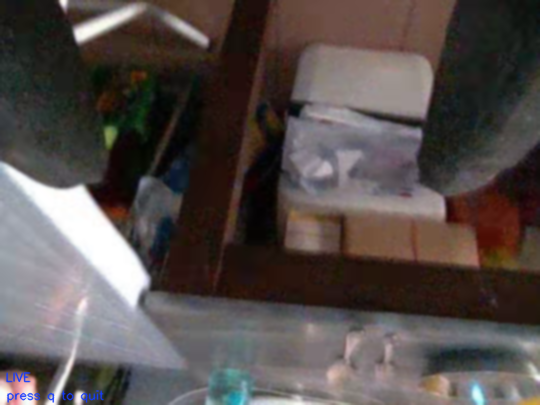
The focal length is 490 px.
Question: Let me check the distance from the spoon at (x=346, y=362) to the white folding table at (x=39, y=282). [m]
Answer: 0.372 meters

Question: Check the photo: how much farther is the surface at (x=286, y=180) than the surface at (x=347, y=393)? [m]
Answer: 0.291 meters

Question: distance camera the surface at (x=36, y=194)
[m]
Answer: 0.349 meters

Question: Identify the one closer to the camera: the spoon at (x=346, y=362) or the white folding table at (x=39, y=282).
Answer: the white folding table

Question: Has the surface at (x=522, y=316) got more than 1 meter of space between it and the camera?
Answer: no

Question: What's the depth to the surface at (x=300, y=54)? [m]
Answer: 1.127 meters

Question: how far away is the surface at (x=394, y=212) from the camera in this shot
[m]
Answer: 1.113 meters

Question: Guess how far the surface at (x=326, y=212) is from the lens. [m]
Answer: 1.139 meters

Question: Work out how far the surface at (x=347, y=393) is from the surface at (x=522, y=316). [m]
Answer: 0.393 meters

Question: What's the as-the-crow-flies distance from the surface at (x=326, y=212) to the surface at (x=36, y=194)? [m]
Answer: 0.842 meters

